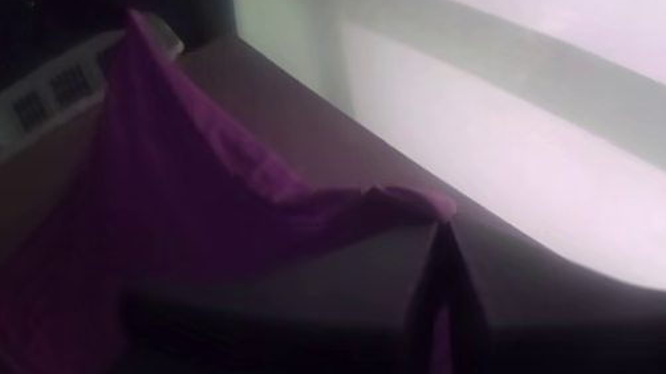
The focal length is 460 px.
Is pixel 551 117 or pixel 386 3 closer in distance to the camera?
pixel 551 117

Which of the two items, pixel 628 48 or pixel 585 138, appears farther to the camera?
pixel 585 138

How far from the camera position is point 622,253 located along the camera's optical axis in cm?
45.7

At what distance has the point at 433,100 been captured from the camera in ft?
2.038

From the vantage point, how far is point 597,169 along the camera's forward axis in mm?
435

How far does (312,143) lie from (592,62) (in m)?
0.338

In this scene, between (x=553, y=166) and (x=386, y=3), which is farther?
(x=386, y=3)

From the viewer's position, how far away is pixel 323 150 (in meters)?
0.550

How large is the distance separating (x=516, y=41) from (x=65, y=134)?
0.721 meters

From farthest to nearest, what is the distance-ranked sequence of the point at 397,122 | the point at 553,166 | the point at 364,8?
1. the point at 397,122
2. the point at 364,8
3. the point at 553,166

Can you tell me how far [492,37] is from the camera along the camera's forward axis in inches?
18.40

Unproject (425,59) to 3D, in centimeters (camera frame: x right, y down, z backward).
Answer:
(12.2, -17.2, -58.8)

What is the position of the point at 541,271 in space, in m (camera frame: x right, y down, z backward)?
(0.028, 0.012, -0.057)

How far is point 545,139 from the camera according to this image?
479 millimetres

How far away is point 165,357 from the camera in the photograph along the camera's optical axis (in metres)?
0.046

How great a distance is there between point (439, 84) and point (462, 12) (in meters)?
0.121

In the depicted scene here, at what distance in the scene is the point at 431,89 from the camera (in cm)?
61.0

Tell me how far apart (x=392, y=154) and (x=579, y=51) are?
0.780ft

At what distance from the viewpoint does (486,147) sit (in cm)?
57.5

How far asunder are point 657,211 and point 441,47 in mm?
333

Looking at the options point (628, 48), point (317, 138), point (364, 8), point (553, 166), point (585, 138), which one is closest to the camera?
point (628, 48)

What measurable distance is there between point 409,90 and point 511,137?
0.622ft

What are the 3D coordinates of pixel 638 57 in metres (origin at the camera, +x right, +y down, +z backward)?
(0.269, -0.110, -0.327)
